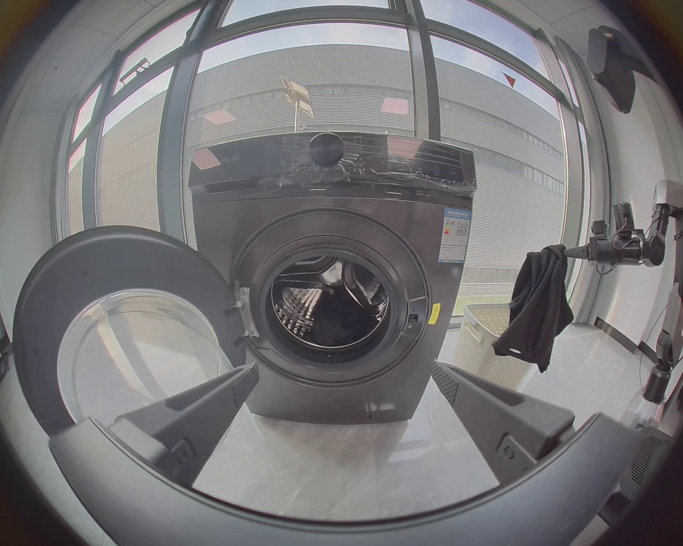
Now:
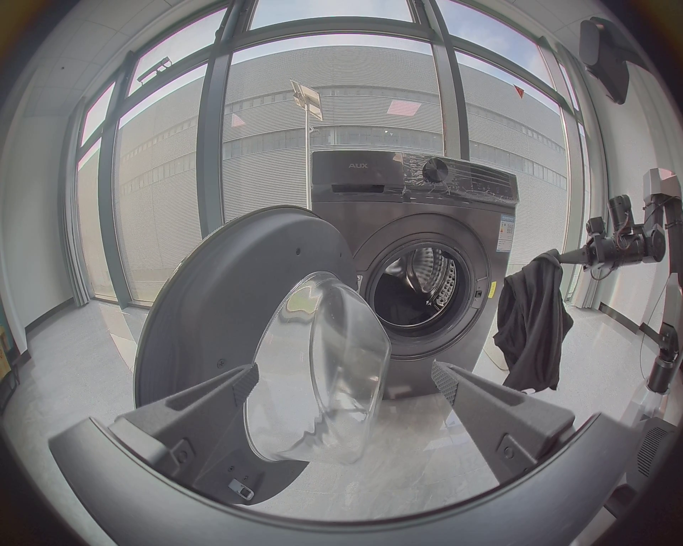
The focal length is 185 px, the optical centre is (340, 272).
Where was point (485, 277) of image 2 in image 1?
[422, 297]
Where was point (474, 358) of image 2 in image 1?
[420, 389]
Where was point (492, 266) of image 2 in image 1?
[433, 282]
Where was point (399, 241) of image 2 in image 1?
[286, 248]
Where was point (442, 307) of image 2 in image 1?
[374, 329]
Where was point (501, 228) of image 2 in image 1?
[446, 229]
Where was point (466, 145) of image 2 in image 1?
[437, 134]
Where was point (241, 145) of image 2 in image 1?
[201, 143]
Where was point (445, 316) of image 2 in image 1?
[372, 340]
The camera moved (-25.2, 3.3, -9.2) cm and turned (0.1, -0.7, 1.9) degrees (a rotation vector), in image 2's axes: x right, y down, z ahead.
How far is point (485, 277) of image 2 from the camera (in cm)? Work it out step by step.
Match in image 1: (422, 297)
Lens distortion: too large to triangulate
Depth by eye ≈ 47.3 cm
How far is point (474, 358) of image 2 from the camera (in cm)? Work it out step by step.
Match in image 1: (420, 389)
Lens distortion: too large to triangulate
Depth by eye ≈ 57.0 cm
